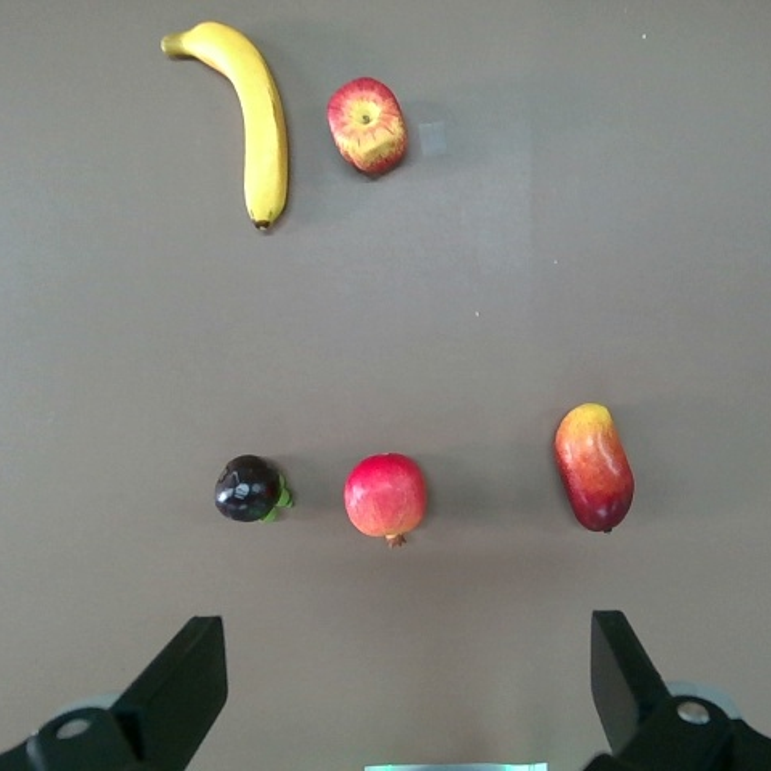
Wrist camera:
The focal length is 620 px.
Operator: To bring the banana to the small red apple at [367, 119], should the robot move it toward the left or the right side of the image?
(1) right
(2) left
Robot: (1)
Operator: From what you can see, is the small red apple narrow enough to fit between fingers opened to 25 mm?
(1) Yes
(2) No
Robot: (2)
